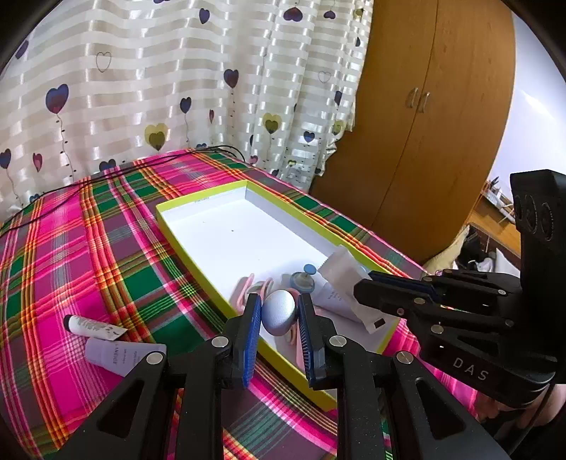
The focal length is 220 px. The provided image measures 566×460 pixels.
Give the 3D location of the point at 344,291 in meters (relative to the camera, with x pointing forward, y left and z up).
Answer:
(0.165, -0.050, -0.037)

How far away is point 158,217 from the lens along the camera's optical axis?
23.6 cm

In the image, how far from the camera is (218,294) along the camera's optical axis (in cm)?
16.6

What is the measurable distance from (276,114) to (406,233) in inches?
30.70

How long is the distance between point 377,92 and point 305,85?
36.3cm

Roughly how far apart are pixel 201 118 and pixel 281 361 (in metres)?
0.63

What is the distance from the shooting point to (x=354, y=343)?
78 mm

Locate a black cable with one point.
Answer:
(141, 166)

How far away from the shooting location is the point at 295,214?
286mm

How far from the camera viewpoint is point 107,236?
22.4 cm

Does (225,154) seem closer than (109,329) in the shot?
No

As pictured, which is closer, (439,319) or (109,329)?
(439,319)

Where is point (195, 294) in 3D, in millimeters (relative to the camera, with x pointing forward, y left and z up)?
(197, 83, -50)

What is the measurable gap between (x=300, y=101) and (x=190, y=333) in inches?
32.74

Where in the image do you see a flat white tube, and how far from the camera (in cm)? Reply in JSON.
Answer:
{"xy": [339, 279], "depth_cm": 16.6}

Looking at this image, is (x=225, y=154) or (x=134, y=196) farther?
(x=225, y=154)

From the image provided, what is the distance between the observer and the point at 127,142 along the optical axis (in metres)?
0.39

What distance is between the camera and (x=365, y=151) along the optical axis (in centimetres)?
91.2

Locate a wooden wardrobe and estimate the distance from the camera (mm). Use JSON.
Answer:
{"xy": [424, 124], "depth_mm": 674}

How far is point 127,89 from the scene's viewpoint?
1.014ft
